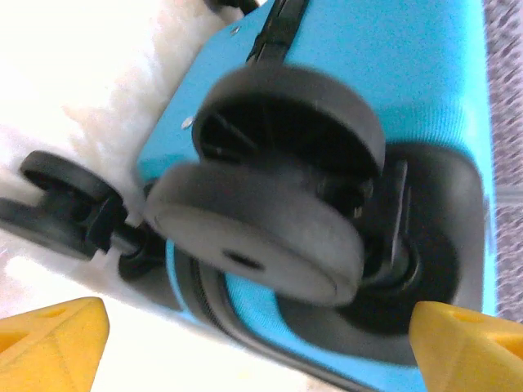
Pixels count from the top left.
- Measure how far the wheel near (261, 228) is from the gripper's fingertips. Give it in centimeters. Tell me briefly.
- The wheel near (261, 228) is located 4.2 cm from the end effector's fingertips.
